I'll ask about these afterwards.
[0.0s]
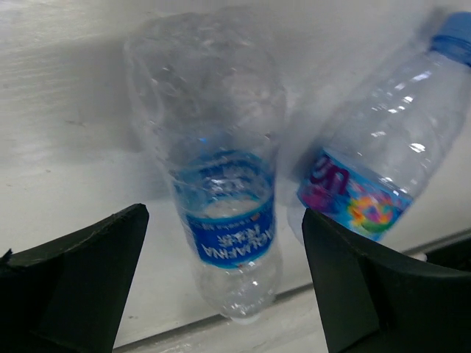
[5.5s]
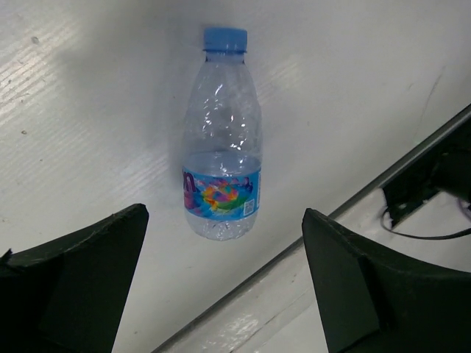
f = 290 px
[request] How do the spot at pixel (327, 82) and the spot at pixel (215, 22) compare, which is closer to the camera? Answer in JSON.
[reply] {"value": "spot at pixel (215, 22)"}
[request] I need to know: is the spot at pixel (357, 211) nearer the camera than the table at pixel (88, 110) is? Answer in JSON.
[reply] {"value": false}
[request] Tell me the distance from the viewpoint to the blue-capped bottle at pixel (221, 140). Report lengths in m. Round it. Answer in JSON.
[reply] {"value_m": 0.22}
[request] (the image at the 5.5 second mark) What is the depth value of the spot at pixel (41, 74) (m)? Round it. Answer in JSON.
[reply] {"value_m": 0.19}
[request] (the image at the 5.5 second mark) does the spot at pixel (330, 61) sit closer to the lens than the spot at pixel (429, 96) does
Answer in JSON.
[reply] {"value": true}
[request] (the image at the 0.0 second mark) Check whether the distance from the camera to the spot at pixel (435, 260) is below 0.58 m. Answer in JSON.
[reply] {"value": true}
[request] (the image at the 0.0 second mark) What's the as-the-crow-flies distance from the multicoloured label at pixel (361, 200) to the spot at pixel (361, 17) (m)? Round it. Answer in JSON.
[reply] {"value_m": 0.10}
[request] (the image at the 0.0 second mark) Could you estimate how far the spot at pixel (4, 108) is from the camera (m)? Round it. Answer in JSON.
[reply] {"value_m": 0.13}
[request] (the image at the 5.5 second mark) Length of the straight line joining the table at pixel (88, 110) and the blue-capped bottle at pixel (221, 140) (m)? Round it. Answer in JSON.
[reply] {"value_m": 0.10}
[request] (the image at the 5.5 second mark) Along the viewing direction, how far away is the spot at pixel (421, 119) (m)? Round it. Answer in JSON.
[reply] {"value_m": 0.36}
